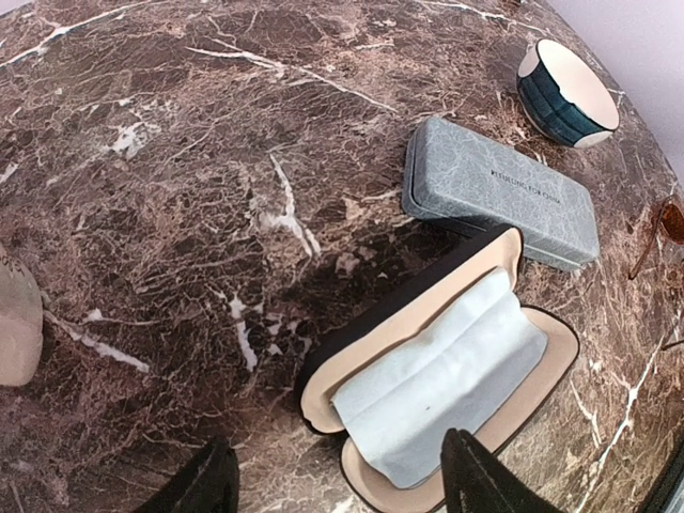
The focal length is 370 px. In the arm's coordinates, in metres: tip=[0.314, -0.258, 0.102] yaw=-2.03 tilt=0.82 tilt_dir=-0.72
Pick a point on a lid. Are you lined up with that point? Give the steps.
Lid: at (409, 309)
Spot straight below the gripper: (293, 425)
Error right in the picture ≈ 0.045 m
Error up in the picture ≈ 0.053 m
Picture right, in the arm's axes = (cos(yaw), sin(yaw)) = (cos(-2.03), sin(-2.03)) = (-0.443, -0.896)
Picture up, in the arm's axes = (-sin(yaw), cos(yaw)) = (0.896, -0.443)
Move = error right * picture right + error up * picture up = 0.045 * (-0.443, -0.896) + 0.053 * (0.896, -0.443) = (0.028, -0.064) m
Goal = tip + move = (0.314, -0.258) + (0.028, -0.064) = (0.342, -0.322) m
Distance to move = sqrt(0.028^2 + (-0.064)^2) = 0.070 m
Lined up (within 0.02 m)? 0.070 >= 0.02, so no
